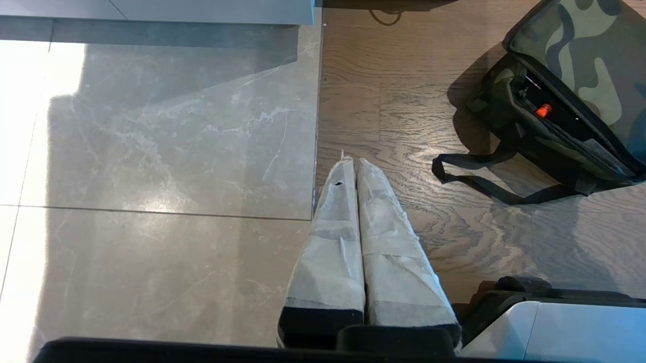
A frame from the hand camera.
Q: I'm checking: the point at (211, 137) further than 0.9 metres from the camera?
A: no
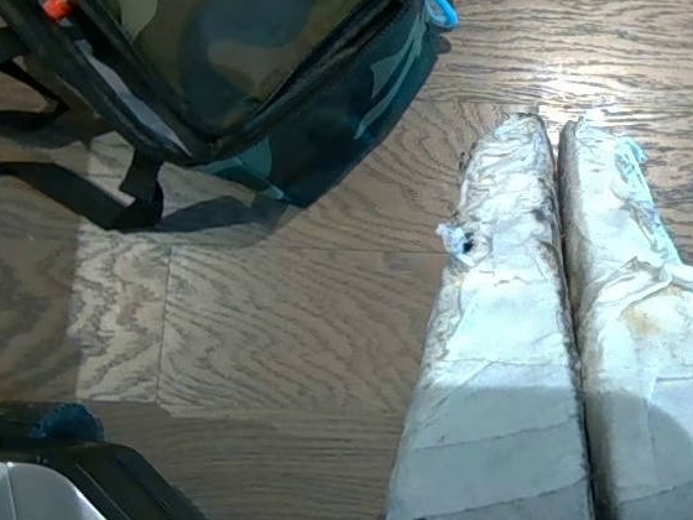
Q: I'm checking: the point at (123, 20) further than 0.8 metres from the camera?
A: no
